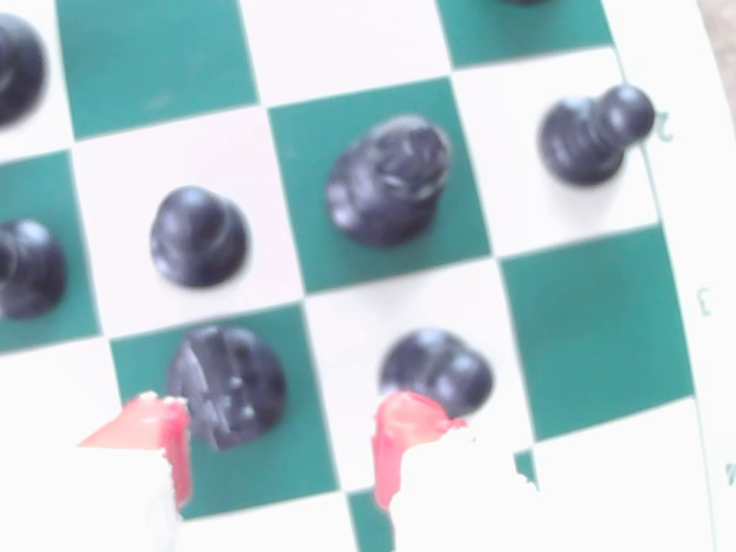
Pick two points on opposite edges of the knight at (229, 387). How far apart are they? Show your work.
Actual size ≈ 2.0 cm
Opposite edges: (197, 328), (257, 439)
Size in pixels = √((257 - 197)² + (439 - 328)²) = 126 px
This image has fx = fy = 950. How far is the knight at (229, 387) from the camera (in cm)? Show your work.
Depth = focal length · actual size / size in pixels = 950 · 2.0 / 126 = 15.1 cm
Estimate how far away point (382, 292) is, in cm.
17.8
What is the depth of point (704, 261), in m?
0.181
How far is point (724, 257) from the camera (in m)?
0.181
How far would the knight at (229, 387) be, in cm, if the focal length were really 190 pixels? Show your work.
Depth = focal length · actual size / size in pixels = 190 · 2.0 / 126 = 3.0 cm
